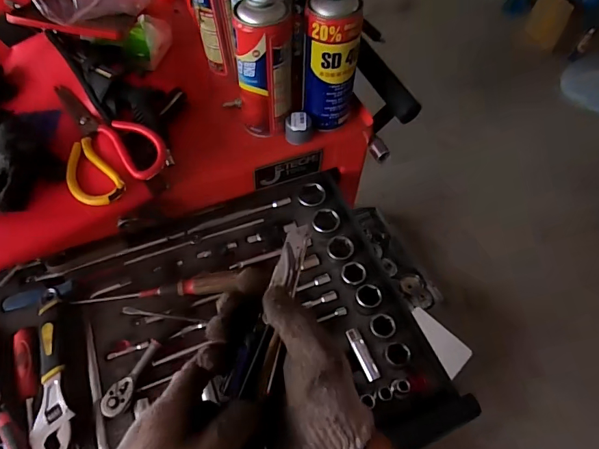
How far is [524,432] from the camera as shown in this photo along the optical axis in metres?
1.404

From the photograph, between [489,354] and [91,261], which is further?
[489,354]

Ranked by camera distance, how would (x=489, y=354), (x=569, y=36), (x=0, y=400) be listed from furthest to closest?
(x=569, y=36) → (x=489, y=354) → (x=0, y=400)

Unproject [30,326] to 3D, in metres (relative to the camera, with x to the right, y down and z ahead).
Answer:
(-0.339, 0.128, 0.510)

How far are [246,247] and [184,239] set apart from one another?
0.086m

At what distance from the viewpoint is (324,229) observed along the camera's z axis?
0.585 metres

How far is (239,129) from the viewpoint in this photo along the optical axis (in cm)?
56.2

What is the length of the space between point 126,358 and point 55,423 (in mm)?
95

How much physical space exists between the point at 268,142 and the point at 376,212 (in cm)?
126.1

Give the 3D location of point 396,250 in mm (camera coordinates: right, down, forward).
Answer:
(374, 100, 1653)

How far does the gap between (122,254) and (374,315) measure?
0.345 meters

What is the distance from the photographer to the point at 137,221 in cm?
51.0

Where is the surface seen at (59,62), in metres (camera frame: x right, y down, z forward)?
(-0.331, -0.224, 0.561)

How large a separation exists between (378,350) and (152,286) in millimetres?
303

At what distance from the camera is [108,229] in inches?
19.33

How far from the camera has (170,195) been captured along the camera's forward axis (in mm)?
515

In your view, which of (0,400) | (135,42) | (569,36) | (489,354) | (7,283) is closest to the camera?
(0,400)

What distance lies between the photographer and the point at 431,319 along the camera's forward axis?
1.308 metres

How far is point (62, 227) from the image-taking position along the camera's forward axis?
0.458 meters

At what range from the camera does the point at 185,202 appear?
1.716 ft

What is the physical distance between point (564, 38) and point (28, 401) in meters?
2.778

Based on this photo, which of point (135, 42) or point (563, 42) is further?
point (563, 42)
